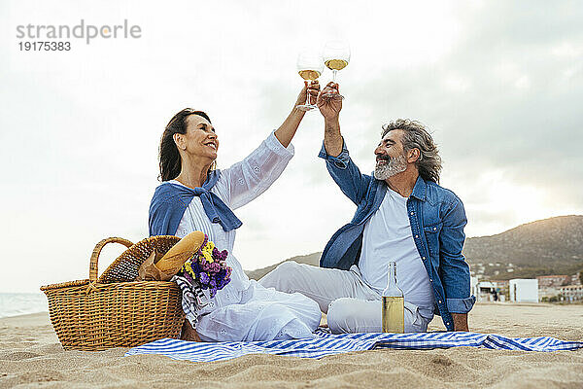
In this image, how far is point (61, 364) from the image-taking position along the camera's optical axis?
2.25 metres

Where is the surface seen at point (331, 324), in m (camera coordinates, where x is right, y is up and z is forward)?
(0.24, -0.78, 3.21)

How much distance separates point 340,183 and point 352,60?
85 cm

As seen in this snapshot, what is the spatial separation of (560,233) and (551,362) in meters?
16.3

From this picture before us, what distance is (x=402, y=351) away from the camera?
2.23 metres

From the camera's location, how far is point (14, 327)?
269 inches

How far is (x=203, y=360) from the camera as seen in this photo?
2.22 m

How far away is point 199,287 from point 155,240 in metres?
0.34

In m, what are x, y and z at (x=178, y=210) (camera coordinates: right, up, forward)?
(-0.69, -0.10, 3.23)

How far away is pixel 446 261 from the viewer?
3.42 meters

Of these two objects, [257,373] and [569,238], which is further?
[569,238]

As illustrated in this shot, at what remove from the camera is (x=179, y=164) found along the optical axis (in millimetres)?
3703

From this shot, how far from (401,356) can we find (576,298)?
11093mm

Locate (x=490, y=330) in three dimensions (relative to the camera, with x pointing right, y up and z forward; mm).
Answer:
(1621, -1106, 4352)

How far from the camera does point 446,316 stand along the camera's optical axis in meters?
3.36

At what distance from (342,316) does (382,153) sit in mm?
1227

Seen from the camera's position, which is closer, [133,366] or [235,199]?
[133,366]

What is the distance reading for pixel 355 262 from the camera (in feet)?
12.3

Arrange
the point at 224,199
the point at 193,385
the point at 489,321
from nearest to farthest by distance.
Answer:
the point at 193,385 < the point at 224,199 < the point at 489,321

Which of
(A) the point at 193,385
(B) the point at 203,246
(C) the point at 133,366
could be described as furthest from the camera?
(B) the point at 203,246

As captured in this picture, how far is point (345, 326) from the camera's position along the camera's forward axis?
3.15 metres

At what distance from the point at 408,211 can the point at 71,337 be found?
2.17m

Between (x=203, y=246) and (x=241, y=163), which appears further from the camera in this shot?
(x=241, y=163)
